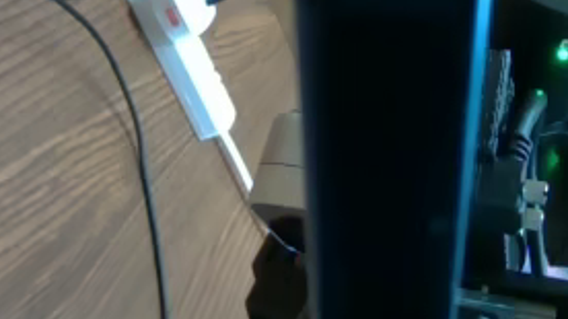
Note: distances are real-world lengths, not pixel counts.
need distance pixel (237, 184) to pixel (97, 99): 216 mm
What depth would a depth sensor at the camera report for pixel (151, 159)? 596 mm
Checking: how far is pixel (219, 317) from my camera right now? 618 mm
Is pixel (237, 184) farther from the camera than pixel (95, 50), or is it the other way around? Pixel (237, 184)
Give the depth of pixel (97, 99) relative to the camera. 551 mm
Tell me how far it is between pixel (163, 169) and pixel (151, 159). 17 mm
